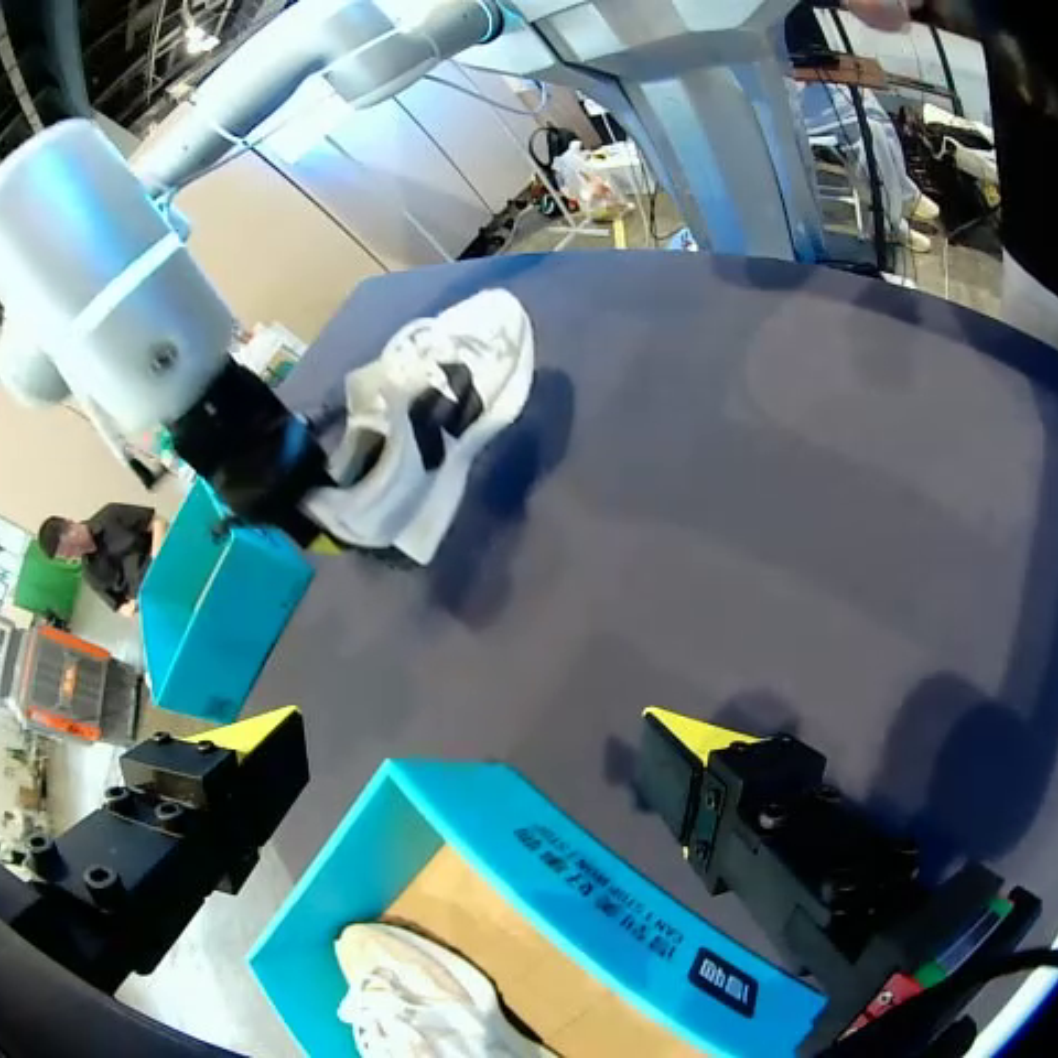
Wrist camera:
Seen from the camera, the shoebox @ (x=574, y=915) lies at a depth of 7.4 in.
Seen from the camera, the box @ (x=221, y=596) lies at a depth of 22.2 in.
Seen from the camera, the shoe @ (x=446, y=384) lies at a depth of 14.6 in.
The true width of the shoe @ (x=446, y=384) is 5.1 in.
